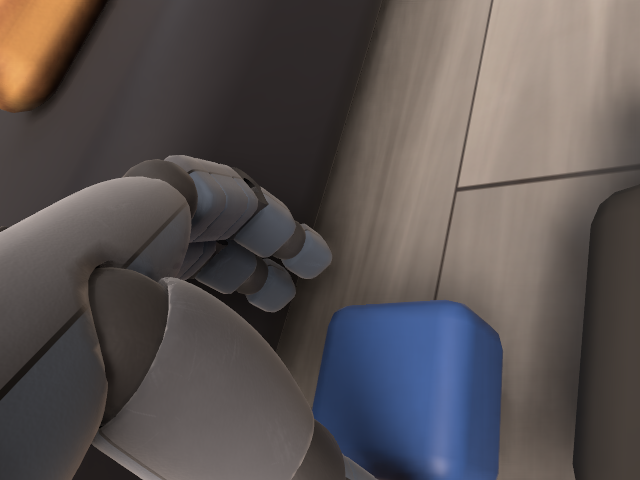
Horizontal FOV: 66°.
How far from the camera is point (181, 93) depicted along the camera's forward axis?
19.8 centimetres

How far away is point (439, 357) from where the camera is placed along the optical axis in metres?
0.129

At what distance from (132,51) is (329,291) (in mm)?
141

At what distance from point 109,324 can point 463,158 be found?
195mm

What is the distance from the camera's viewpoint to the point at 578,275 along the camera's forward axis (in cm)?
17.4

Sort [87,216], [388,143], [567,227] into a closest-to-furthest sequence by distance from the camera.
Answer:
[87,216]
[567,227]
[388,143]

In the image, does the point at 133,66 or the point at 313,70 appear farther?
the point at 313,70

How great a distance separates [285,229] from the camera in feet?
0.532

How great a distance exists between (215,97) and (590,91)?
15.4 cm

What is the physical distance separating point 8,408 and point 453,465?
10.0cm

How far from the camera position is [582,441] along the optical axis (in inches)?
4.53

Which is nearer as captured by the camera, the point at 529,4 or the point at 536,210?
the point at 536,210

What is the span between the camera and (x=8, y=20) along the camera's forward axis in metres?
0.248

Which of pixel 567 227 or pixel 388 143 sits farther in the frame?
pixel 388 143

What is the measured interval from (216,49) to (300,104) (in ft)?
0.158

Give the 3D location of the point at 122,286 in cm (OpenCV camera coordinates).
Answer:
(-2.8, 0.7, 7.1)

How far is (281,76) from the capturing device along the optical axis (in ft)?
0.755

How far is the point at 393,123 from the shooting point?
0.272 metres

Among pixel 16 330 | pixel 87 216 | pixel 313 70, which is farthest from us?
pixel 313 70

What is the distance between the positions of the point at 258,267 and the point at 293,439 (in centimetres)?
10.0

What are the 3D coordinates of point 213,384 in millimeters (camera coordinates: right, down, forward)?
(-15, 21, 71)

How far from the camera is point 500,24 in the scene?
0.255 metres

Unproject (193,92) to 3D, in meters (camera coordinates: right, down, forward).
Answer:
(-0.051, -0.059, 0.199)
